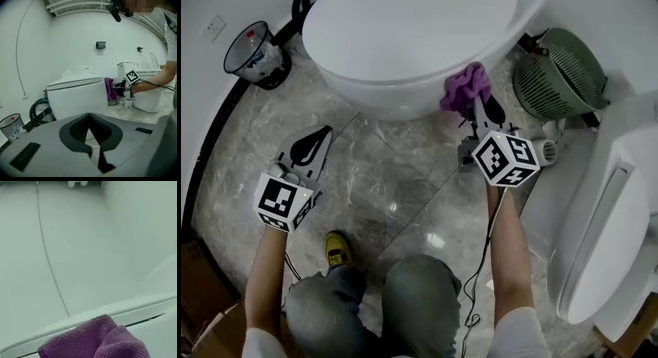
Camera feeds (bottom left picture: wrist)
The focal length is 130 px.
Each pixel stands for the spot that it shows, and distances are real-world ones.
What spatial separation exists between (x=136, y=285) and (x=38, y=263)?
91.7cm

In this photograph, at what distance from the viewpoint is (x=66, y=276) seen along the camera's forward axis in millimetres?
1163

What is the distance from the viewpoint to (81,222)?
1.58 metres

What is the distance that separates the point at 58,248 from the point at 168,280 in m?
1.10

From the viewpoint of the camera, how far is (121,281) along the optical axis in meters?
1.20

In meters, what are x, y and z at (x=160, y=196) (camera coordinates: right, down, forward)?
(0.475, -0.576, 0.862)

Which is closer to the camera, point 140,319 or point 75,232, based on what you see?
point 140,319

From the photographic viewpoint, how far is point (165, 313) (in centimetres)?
14.4

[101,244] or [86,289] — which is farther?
[101,244]

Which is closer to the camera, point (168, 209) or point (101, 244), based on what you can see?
point (168, 209)

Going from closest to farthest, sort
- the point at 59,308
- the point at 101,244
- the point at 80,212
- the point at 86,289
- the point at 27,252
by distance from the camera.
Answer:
the point at 59,308 → the point at 86,289 → the point at 27,252 → the point at 101,244 → the point at 80,212

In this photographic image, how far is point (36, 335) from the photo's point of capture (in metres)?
0.15

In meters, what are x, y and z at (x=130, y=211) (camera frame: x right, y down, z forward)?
(0.379, -0.601, 1.279)

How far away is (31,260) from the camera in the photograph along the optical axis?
1.22m

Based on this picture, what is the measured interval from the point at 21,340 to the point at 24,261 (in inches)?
45.94

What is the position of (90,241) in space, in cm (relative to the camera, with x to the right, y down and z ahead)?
(1.2, -29.3, 143.2)

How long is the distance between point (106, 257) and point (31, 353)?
1245 millimetres

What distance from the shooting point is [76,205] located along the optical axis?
1.77 m

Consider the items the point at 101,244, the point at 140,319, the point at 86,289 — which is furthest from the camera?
the point at 101,244

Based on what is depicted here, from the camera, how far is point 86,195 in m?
1.97

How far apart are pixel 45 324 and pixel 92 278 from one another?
541 mm

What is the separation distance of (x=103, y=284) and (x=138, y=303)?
3.312ft

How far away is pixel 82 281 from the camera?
3.784 feet
